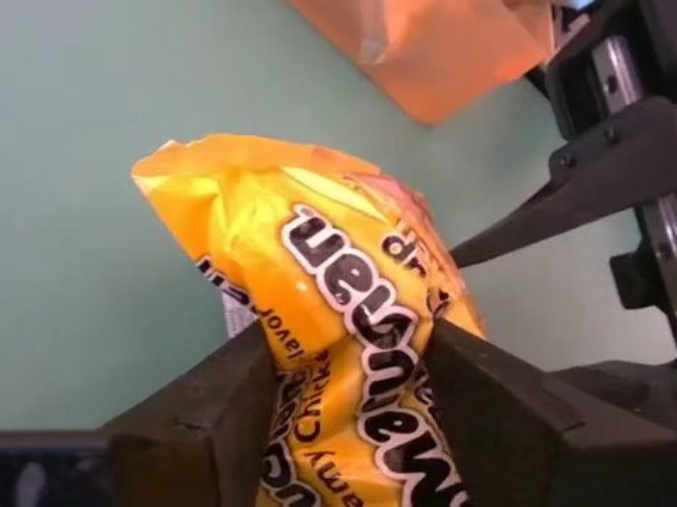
* **camera depth of pixel (119, 223) (cm):** 11
* **camera depth of pixel (662, 131) (cm):** 13
* **lens-to-pixel (361, 333) distance (cm):** 9
* **pixel (296, 216) camera range (cm):** 9
* **nearer the camera, pixel (326, 41) or pixel (45, 380):** pixel (45, 380)
* **pixel (367, 280) depth (cm):** 9
* **direct distance pixel (119, 223)–pixel (326, 41) (cm):** 14
